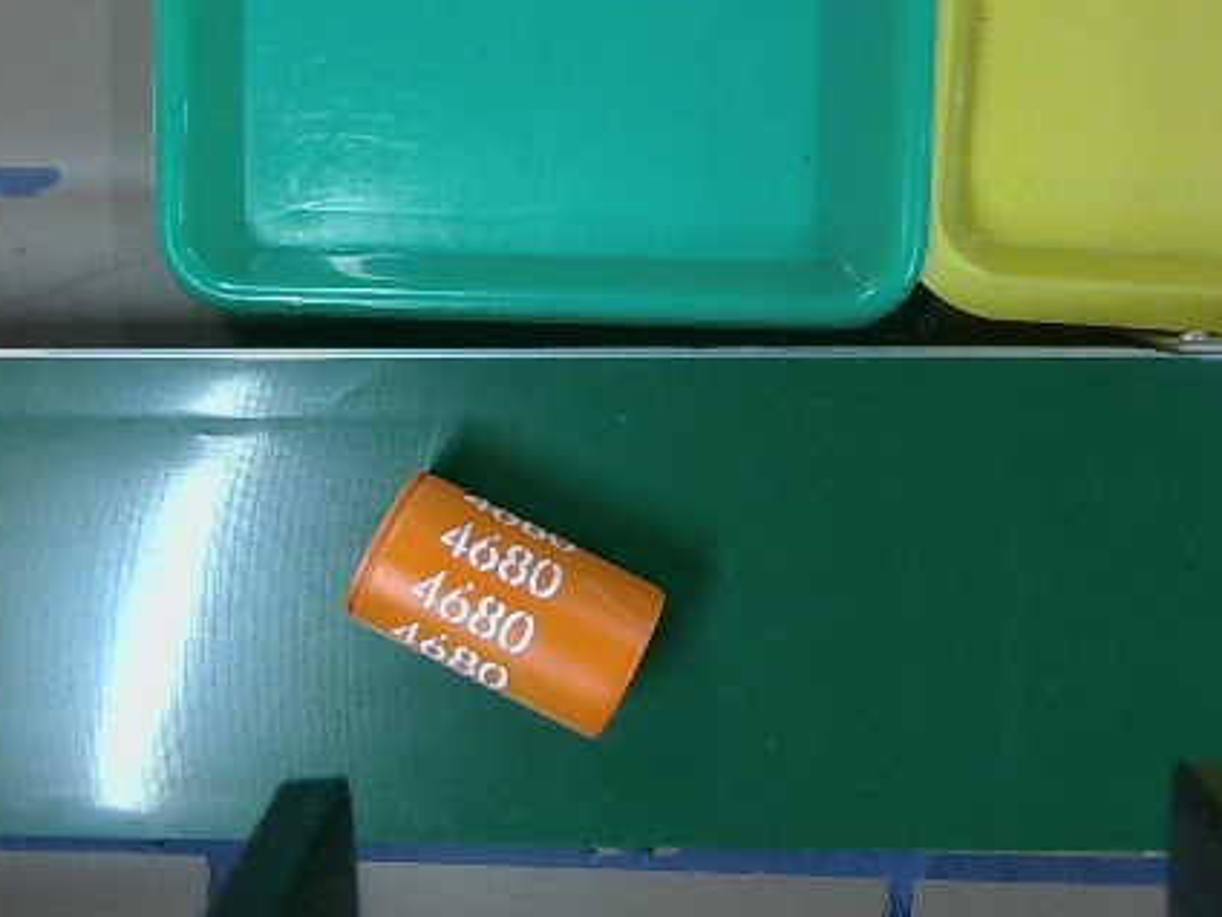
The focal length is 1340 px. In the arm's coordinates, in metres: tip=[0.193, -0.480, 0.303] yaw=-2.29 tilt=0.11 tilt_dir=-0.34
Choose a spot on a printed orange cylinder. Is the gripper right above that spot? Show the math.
Printed orange cylinder: at (479, 589)
Spot straight below the gripper: (730, 501)
Error right in the picture: about -0.071 m
Error up in the picture: about -0.021 m
Picture right, in the arm's axes = (cos(yaw), sin(yaw)) = (cos(-2.29), sin(-2.29)) = (-0.659, -0.752)
Picture up, in the arm's axes = (-sin(yaw), cos(yaw)) = (0.752, -0.659)
Move = error right * picture right + error up * picture up = -0.071 * (-0.659, -0.752) + (-0.021) * (0.752, -0.659) = (0.031, 0.067) m
New position = tip + move = (0.193, -0.480) + (0.031, 0.067) = (0.224, -0.413) m
Distance to move = sqrt(0.031^2 + 0.067^2) = 0.074 m
Lined up (within 0.02 m)? 0.074 >= 0.02, so no
